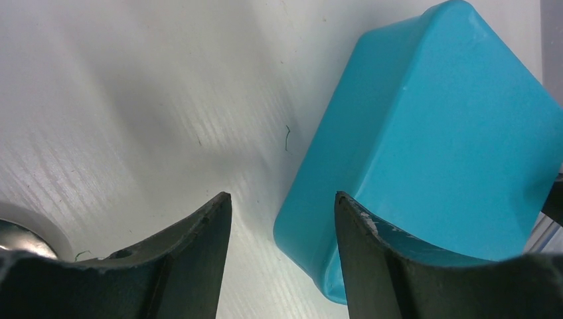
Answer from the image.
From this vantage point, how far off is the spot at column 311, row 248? 163 millimeters
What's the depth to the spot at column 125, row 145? 147 millimeters
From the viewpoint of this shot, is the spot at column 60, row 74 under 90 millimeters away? nope
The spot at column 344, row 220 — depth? 119 millimeters
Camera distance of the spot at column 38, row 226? 134 millimeters
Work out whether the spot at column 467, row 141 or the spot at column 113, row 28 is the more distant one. the spot at column 467, row 141
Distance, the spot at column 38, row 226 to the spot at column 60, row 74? 72 millimeters
